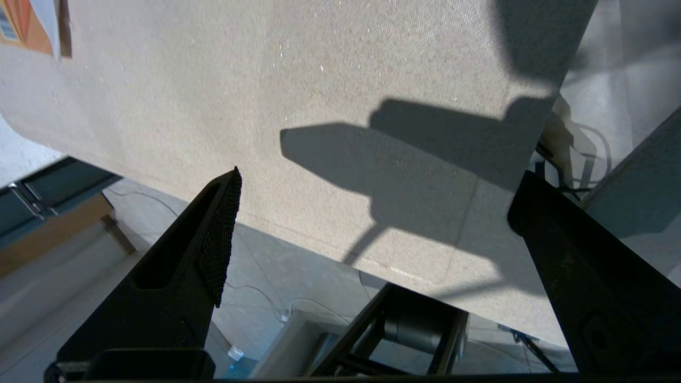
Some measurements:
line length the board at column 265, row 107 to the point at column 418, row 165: 2.5 inches
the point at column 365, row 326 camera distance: 24.3 inches
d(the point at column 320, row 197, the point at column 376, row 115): 1.8 inches
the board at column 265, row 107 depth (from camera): 5.3 inches
